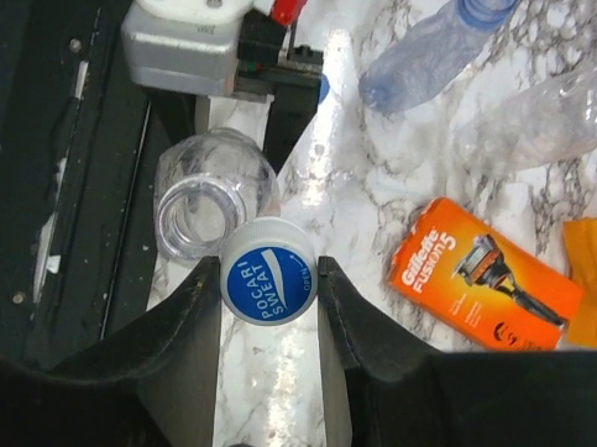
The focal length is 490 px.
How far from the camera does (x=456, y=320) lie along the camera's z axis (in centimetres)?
46.6

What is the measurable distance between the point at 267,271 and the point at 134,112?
1.221 feet

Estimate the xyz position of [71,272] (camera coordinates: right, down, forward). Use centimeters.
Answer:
(-21.0, 4.5, 44.6)

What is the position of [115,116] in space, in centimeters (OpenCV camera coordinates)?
(-17.4, -10.2, 45.4)

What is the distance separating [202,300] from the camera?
115 mm

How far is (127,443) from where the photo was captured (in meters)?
0.066

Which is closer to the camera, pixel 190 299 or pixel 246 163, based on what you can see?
pixel 190 299

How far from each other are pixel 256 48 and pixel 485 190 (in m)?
0.384

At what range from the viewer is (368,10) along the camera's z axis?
0.487 meters

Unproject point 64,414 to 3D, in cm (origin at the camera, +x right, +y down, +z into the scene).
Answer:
(-2.3, 1.9, 4.9)

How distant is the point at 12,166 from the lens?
0.438m

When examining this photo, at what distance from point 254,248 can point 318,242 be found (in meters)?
0.342

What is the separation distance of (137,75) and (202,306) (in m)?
0.106

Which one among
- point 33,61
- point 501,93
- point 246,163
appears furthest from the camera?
point 501,93

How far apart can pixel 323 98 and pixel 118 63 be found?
0.200m

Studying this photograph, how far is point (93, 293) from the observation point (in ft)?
1.476

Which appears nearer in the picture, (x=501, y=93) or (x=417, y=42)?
(x=417, y=42)

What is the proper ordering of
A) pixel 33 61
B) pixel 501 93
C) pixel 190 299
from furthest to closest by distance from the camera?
1. pixel 501 93
2. pixel 33 61
3. pixel 190 299

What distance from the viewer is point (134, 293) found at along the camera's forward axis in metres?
0.459

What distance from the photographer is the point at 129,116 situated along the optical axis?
1.498ft

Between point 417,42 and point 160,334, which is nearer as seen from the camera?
point 160,334

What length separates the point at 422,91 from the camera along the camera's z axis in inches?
16.37

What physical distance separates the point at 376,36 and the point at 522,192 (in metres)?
0.220
